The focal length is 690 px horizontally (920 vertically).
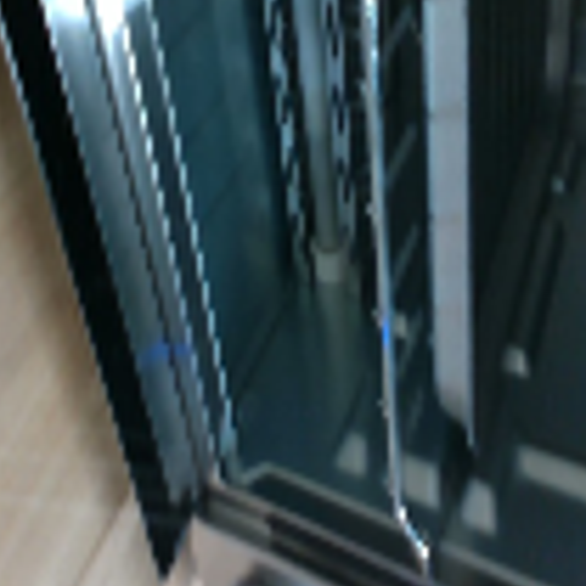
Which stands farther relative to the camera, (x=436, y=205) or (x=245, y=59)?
(x=245, y=59)

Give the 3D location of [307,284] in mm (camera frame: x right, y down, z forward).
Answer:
(6, -3, 313)

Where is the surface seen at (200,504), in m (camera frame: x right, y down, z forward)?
(-0.035, 0.059, 0.262)

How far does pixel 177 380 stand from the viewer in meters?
0.24

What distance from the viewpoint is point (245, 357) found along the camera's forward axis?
28.4 cm

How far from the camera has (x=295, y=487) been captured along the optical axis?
25.7cm

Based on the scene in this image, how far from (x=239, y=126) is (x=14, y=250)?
3.71 inches

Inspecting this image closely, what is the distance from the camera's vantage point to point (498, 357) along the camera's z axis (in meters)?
0.27

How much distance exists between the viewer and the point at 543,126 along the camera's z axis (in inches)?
13.61

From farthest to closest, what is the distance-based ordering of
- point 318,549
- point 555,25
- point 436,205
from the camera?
1. point 555,25
2. point 318,549
3. point 436,205

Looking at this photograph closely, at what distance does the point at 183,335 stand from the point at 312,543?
0.07 meters

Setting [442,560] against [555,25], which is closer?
[442,560]

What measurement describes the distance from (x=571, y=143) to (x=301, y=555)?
20.6 cm

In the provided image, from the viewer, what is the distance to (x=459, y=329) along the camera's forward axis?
0.699 feet

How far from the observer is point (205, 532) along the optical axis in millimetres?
262

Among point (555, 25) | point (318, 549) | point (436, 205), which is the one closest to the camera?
point (436, 205)

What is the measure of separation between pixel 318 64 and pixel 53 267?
0.12 meters

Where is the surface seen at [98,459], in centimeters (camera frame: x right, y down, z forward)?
(-6.8, 4.4, 24.5)

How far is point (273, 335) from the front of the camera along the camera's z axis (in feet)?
0.98

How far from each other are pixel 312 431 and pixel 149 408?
70 millimetres

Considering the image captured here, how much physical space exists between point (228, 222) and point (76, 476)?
0.284 ft

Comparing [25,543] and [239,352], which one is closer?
[25,543]

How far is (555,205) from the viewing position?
1.054 ft
